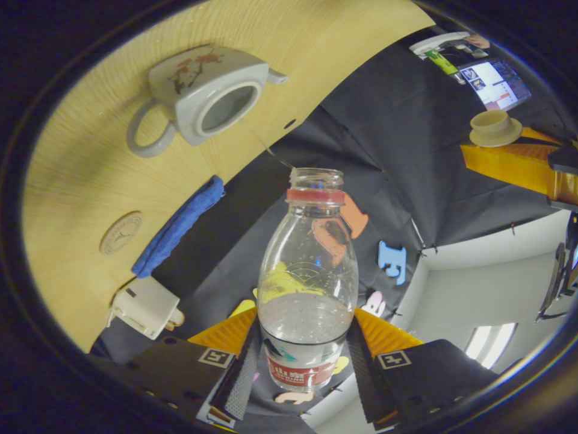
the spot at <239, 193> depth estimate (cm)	70.0
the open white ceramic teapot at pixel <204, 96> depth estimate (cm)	7.0
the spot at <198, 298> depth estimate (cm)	57.9
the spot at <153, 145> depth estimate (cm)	7.5
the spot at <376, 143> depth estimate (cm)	87.9
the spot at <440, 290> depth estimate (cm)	175.2
